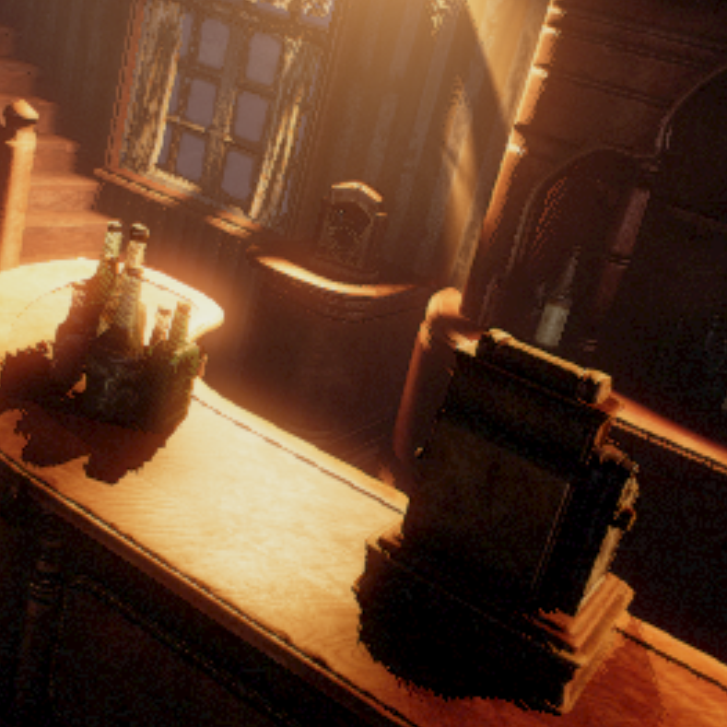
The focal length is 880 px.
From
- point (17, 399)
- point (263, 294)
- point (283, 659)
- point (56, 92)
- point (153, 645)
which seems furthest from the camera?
point (56, 92)

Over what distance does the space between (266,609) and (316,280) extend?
96.9 inches

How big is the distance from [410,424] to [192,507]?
2.14m

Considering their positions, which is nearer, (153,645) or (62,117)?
(153,645)

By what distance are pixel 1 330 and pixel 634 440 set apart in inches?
90.9

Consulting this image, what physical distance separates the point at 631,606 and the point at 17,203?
11.2ft

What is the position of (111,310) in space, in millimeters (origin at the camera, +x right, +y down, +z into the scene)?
(-667, -145, 2408)

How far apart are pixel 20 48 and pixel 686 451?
16.9ft

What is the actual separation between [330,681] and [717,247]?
2968 millimetres

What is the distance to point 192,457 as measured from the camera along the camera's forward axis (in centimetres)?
229

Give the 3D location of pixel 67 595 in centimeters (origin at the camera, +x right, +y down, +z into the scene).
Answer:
(-69, 54, 214)

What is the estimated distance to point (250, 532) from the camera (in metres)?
2.04

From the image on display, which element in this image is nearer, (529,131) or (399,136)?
(529,131)

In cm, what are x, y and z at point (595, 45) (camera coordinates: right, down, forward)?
(99, -135, 365)

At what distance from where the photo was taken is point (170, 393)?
2309 millimetres

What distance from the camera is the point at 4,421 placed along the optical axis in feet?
7.25

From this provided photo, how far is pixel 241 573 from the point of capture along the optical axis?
1.87 m

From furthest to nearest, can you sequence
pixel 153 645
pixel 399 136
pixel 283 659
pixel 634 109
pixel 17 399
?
pixel 399 136 → pixel 634 109 → pixel 17 399 → pixel 153 645 → pixel 283 659

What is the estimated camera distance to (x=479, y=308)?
415cm

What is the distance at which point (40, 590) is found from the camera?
2.17 m

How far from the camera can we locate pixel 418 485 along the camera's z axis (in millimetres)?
1835

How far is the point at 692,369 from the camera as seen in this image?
3675 mm

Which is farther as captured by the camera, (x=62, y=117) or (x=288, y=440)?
(x=62, y=117)
